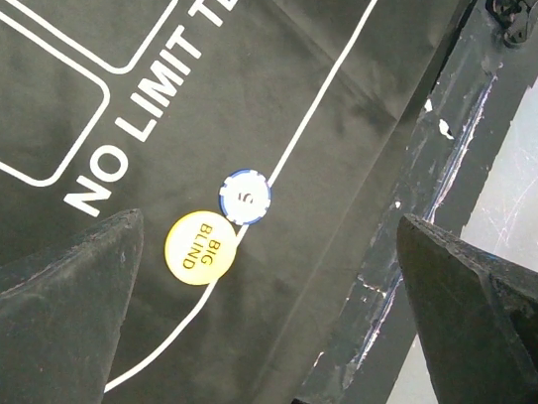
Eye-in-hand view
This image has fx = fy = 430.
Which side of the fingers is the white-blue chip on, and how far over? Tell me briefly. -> Approximately 1.8 cm to the left.
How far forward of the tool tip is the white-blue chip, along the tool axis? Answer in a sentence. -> The white-blue chip is 10.5 cm ahead.
